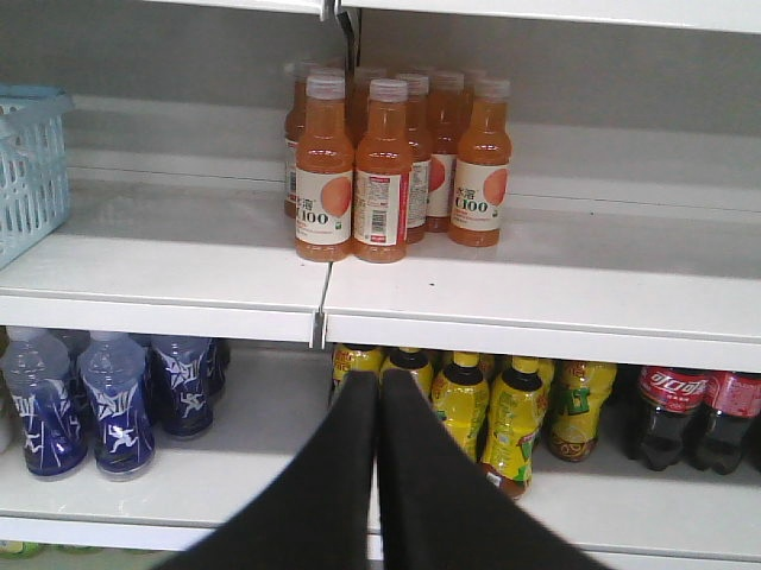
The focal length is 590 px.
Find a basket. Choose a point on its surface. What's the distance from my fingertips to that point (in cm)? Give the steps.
Where the fingertips would meet: pixel (378, 413), depth ~ 12.0 cm
Basket: pixel (36, 201), depth ~ 63.4 cm
Ahead = object depth - fingertip depth = 63.4 - 12.0 = 51.4 cm
Right of the fingertips ~ -36.4 cm
Down from the fingertips ~ -10.0 cm
Straight-line distance = sqrt(ahead**2 + right**2 + down**2) = sqrt(51.4**2 + (-36.4)**2 + (-10.0)**2) = 63.8 cm
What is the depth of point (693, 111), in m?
0.804
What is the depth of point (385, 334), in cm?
57.0
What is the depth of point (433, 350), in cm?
72.1
